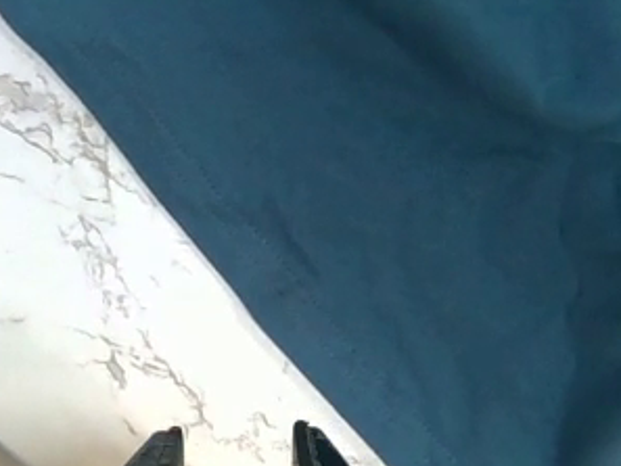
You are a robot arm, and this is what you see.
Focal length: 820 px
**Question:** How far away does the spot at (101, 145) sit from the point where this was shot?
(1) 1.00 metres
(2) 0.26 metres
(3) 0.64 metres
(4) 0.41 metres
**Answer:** (2) 0.26 metres

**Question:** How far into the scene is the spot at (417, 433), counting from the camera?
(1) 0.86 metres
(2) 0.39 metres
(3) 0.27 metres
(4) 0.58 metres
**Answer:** (3) 0.27 metres

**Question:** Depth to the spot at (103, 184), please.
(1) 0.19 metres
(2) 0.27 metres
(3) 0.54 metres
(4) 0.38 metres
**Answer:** (2) 0.27 metres

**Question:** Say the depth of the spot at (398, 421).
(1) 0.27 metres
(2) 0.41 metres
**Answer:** (1) 0.27 metres

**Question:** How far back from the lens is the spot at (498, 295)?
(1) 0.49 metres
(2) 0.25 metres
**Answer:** (2) 0.25 metres

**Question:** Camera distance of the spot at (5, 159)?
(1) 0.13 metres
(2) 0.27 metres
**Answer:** (2) 0.27 metres

